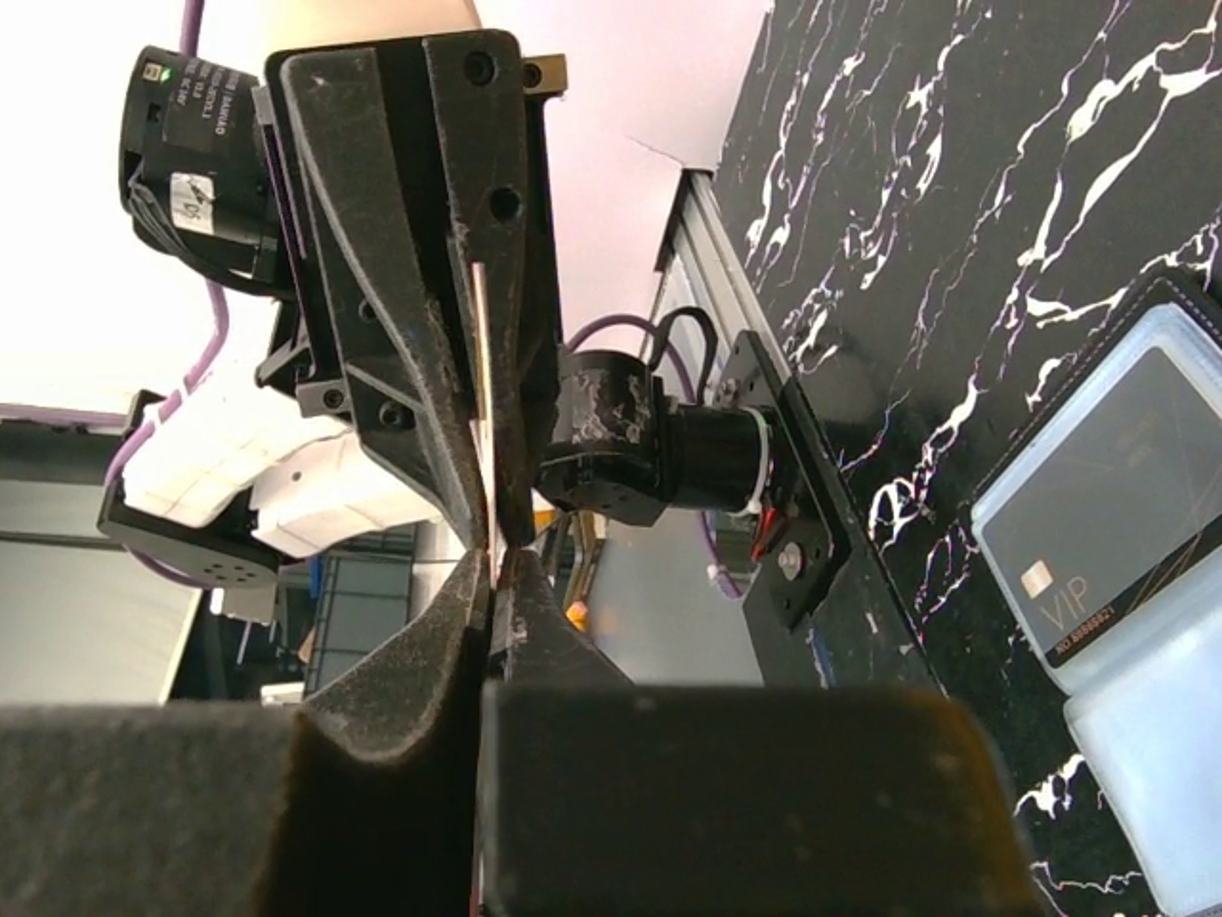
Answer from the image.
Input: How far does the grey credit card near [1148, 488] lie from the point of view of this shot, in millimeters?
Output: 221 millimeters
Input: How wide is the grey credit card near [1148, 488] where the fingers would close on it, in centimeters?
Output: 5.1 centimeters
